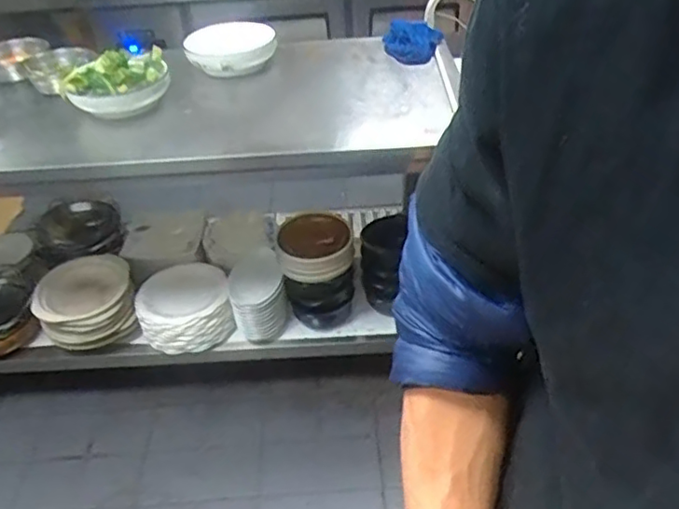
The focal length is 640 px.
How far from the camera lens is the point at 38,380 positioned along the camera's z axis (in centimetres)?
177.7

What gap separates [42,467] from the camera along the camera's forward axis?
5.446ft

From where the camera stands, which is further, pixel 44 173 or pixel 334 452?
pixel 334 452

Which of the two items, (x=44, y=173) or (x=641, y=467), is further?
(x=44, y=173)

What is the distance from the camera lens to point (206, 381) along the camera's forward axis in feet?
5.581

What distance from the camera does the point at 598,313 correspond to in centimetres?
26.5

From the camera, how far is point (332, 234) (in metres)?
1.674

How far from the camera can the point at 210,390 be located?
1.761m

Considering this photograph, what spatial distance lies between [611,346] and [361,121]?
3.730ft

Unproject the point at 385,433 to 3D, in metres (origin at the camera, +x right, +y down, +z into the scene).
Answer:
(0.115, 0.449, 1.597)

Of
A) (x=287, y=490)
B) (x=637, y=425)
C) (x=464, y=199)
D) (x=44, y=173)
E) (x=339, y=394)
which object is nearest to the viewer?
(x=637, y=425)

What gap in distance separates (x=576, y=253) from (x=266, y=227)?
1.698 meters

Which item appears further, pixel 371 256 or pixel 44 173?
pixel 371 256

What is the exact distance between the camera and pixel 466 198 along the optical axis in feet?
1.132

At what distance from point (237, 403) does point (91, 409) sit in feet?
1.323

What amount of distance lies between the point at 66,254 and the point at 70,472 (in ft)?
2.109

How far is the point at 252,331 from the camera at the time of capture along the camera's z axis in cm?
165.6

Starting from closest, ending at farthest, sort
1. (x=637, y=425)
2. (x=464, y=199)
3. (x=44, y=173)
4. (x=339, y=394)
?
(x=637, y=425)
(x=464, y=199)
(x=44, y=173)
(x=339, y=394)

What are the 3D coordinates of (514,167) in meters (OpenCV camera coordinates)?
(0.075, -0.037, 0.275)

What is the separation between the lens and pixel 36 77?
1.570 meters

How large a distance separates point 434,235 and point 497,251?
0.155 ft

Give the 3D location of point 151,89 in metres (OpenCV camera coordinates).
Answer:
(-0.404, -0.354, 1.375)

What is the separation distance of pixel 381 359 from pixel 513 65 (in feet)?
5.101
